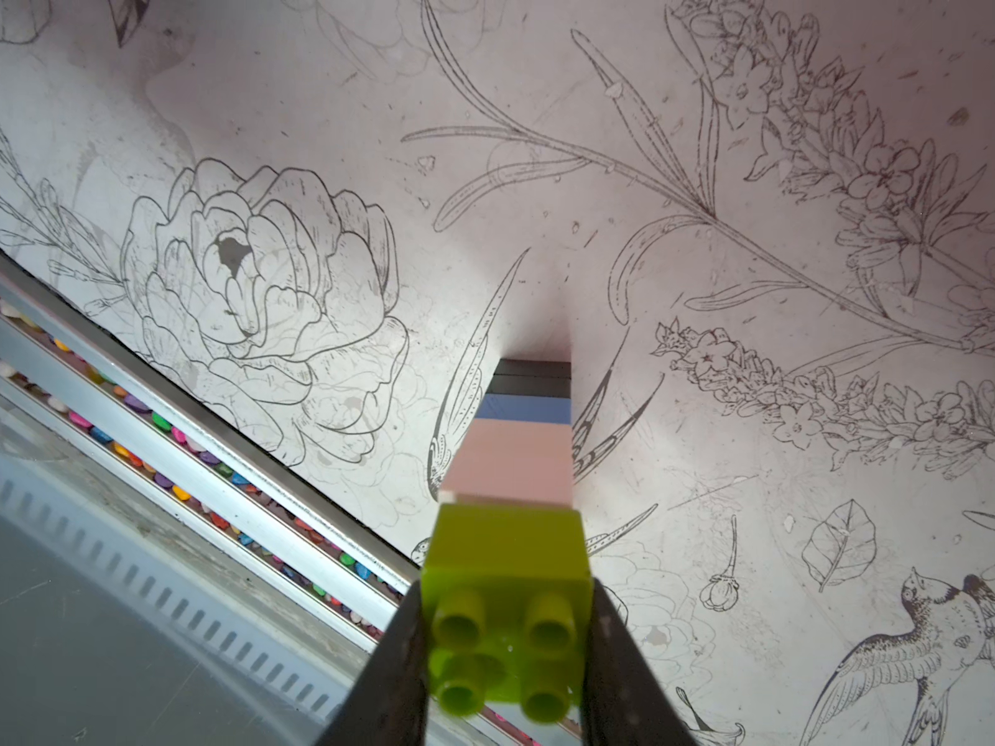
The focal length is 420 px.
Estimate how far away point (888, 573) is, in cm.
20.4
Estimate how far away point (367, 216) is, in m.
0.174
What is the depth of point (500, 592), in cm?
7.2
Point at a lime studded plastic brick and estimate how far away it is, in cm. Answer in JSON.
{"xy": [508, 581], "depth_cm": 7.2}
